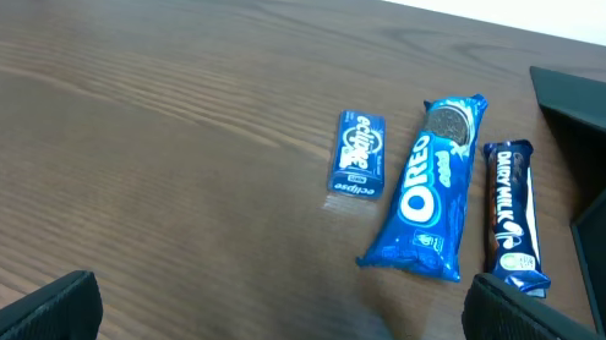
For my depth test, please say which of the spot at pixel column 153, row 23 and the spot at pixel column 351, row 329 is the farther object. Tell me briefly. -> My answer is the spot at pixel column 153, row 23.
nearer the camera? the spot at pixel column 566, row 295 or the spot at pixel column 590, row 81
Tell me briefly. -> Looks like the spot at pixel column 566, row 295.
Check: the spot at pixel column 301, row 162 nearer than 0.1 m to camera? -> nope
